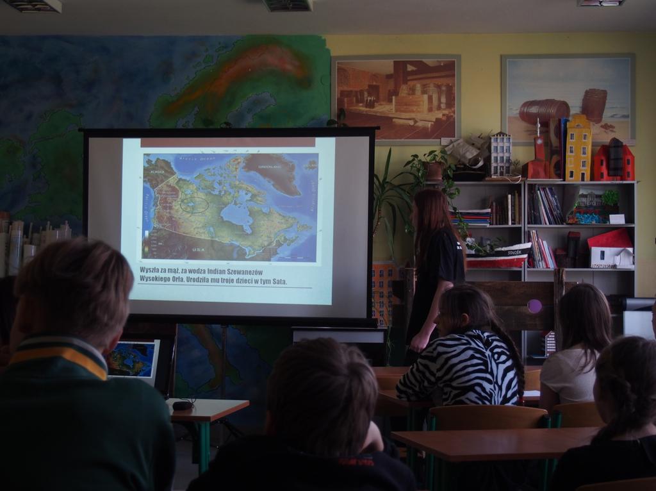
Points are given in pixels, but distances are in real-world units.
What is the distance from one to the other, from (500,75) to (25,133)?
394cm

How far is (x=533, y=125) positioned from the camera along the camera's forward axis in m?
5.22

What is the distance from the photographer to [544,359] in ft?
16.6

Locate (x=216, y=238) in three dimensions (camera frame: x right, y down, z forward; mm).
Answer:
(-689, -46, 4082)

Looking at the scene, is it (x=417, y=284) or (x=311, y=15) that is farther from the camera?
(x=311, y=15)

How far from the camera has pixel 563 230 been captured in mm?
5215

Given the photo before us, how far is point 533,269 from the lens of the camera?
16.6 feet

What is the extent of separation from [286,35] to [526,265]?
264 cm

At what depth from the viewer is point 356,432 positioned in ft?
3.60

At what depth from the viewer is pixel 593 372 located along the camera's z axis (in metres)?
2.49

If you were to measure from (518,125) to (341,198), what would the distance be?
2.01 m

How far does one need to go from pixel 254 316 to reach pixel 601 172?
9.58 ft

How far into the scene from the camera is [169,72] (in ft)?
17.7

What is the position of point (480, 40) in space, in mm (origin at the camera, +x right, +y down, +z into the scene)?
(1225, -1641, 5277)

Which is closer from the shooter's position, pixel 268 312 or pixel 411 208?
pixel 268 312

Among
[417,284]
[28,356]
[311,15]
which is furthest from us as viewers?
[311,15]

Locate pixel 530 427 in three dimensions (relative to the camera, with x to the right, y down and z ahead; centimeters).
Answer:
(65, 59, 212)

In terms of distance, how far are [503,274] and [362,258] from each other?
1712 mm

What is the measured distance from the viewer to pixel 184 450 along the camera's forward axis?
15.1 feet

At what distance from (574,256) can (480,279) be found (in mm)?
732

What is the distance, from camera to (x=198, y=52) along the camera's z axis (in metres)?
5.39

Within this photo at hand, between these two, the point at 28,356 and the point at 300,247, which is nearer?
the point at 28,356

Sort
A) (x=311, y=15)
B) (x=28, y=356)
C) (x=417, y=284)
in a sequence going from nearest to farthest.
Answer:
(x=28, y=356) < (x=417, y=284) < (x=311, y=15)
